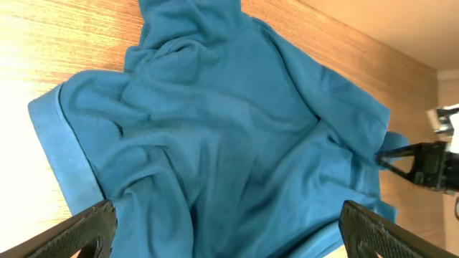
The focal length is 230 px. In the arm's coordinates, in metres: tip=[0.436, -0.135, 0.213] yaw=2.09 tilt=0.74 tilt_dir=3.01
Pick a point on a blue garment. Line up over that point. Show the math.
Blue garment: at (224, 137)
Going straight down, the gripper lands at: (145, 174)
Offset right in the picture ≈ 0.100 m
Offset up in the picture ≈ 0.048 m
Picture right, in the arm's axes = (cos(yaw), sin(yaw)) = (cos(2.09), sin(2.09)) = (-0.496, 0.868)
Picture up, in the arm's axes = (-sin(yaw), cos(yaw)) = (-0.868, -0.496)
Move = offset right × picture right + offset up × picture up = 0.100 × (-0.496, 0.868) + 0.048 × (-0.868, -0.496) = (-0.091, 0.063) m
New position = tip + move = (0.436, -0.135) + (-0.091, 0.063) = (0.345, -0.072) m
Length of the move = √((-0.091)² + 0.063²) = 0.111 m
Lined up to begin with (within 0.02 m)? 0.111 ≥ 0.02, so no
